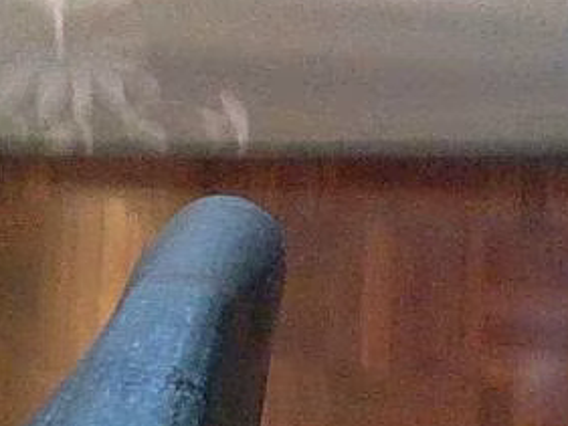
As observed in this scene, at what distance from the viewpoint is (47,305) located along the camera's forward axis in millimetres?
726

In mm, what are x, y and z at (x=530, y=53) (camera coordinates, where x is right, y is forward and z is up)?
(82, 266, 53)

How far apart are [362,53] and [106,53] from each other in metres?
0.09

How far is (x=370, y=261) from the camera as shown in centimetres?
67.1

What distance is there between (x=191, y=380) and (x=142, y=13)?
0.24 metres

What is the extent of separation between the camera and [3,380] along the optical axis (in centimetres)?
73.2

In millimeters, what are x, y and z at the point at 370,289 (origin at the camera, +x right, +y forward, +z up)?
(70, 668, -64)

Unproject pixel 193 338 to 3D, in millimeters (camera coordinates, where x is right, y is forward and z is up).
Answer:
(-8, 70, -11)

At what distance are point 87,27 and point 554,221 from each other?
45.4cm

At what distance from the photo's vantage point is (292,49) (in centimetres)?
28.5

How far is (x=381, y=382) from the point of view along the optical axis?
0.66 metres

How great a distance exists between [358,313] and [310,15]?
0.42 m

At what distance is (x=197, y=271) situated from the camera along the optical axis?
3.16 inches

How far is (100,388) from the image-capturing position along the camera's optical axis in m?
0.07

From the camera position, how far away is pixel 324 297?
26.58 inches

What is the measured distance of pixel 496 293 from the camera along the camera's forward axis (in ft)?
2.12

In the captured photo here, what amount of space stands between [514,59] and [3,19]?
0.18m

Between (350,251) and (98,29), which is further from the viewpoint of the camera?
(350,251)
